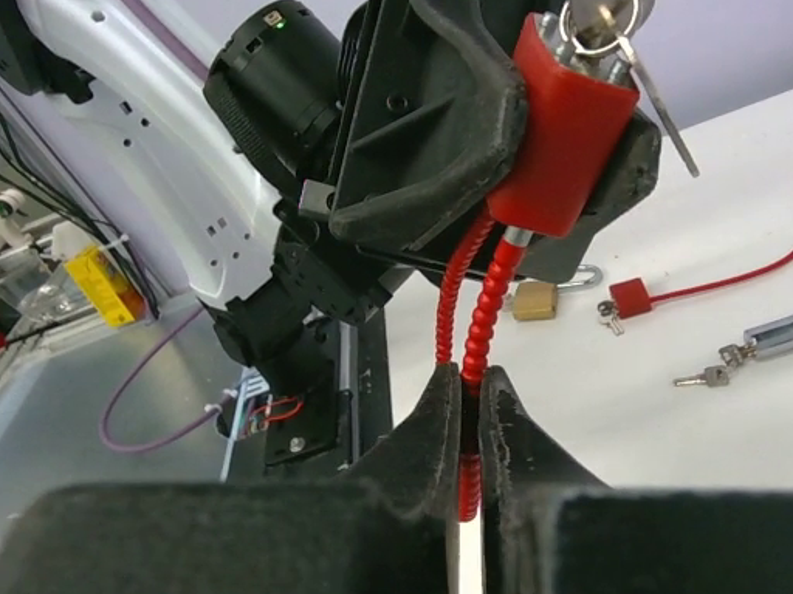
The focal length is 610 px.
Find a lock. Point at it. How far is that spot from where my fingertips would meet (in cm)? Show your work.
Where the fingertips would meet: pixel (473, 378), depth ≈ 14.9 cm
Lock: pixel (535, 302), depth ≈ 59.0 cm
Forward = object depth - fingertip depth = 59.0 - 14.9 = 44.1 cm
Right of the fingertips ≈ 5.8 cm
Down from the fingertips ≈ -1.9 cm
Total distance = √(forward² + right² + down²) = √(44.1² + 5.8² + (-1.9)²) = 44.5 cm
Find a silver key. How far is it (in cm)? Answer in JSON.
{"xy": [606, 310], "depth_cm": 56.1}
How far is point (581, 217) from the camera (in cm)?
11.2
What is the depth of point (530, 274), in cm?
15.8
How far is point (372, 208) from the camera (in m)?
0.138
